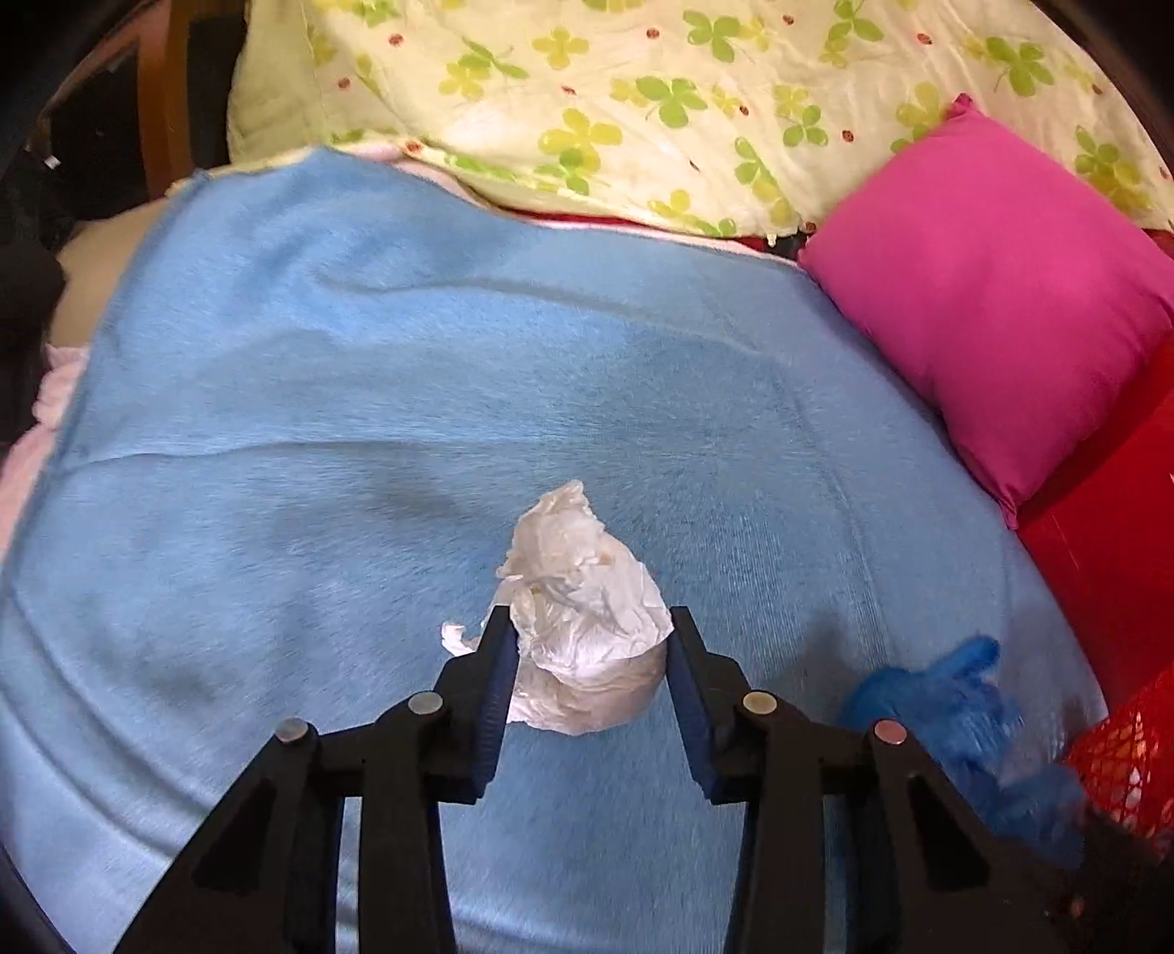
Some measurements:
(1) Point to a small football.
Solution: Not in frame
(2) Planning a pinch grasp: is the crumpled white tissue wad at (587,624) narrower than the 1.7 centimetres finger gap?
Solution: No
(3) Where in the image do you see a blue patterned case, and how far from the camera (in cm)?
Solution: No blue patterned case visible
